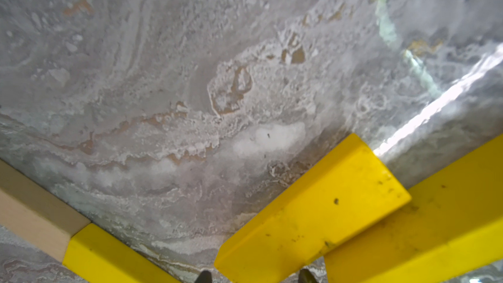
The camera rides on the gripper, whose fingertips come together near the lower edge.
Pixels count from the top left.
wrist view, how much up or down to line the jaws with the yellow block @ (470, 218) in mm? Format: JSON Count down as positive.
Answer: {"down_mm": -47}
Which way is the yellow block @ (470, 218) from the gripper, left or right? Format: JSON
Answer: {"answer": "right"}
